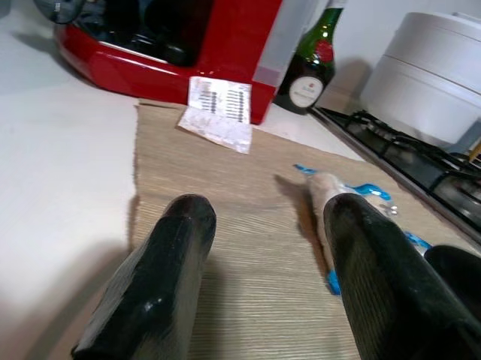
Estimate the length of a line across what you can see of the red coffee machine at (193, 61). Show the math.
True size ≈ 24.4 cm
Endpoints: (68, 61), (288, 61)
Size in the image = 288 − 68 = 220 px
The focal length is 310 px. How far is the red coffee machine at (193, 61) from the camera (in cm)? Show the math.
Distance from the camera = focal length × true size ÷ size in the image = 310 × 24.4 ÷ 220 = 34.4 cm
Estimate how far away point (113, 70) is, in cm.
29.7
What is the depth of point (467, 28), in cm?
44.3
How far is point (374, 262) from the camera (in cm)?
6.9
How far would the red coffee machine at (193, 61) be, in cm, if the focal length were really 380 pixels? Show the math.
Distance from the camera = focal length × true size ÷ size in the image = 380 × 24.4 ÷ 220 = 42.1 cm
